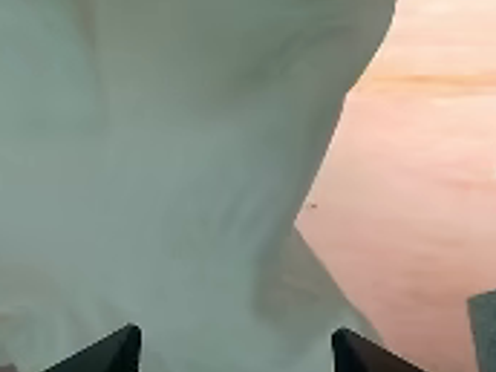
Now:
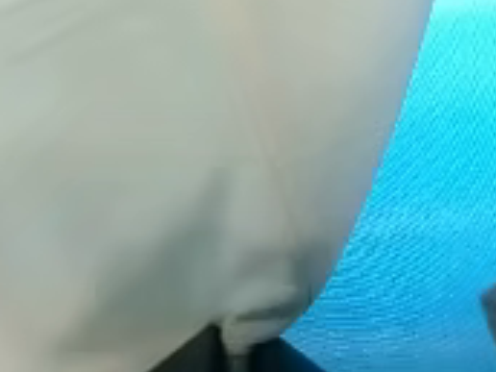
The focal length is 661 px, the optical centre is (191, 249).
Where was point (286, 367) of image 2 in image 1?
on the gripper
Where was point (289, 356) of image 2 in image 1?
on the gripper
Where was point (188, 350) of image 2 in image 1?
on the gripper
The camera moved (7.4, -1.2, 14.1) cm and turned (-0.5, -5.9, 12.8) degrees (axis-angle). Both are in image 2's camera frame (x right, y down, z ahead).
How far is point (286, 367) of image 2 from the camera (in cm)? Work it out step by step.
Same point in image 1: it moves with the camera, so can't triangulate
Estimated depth ~ 13.4 cm
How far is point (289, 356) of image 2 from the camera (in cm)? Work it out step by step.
Same point in image 1: it moves with the camera, so can't triangulate
Estimated depth ~ 14.2 cm
